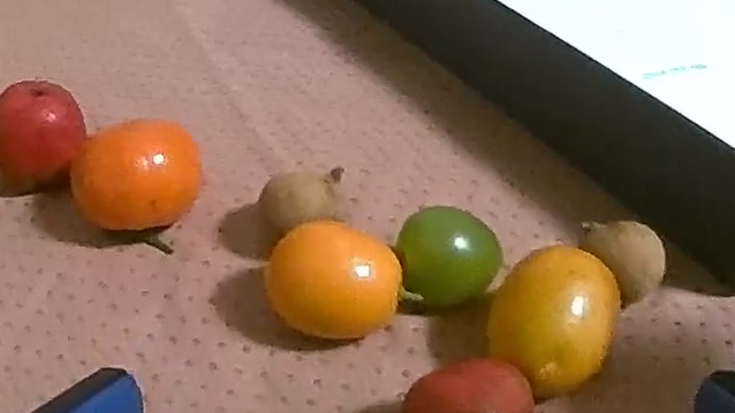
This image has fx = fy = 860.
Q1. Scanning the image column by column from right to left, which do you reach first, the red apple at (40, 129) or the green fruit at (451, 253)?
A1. the green fruit

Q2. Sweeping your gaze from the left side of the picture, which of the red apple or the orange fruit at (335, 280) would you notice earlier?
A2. the red apple

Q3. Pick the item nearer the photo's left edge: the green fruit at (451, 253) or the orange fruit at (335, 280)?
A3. the orange fruit

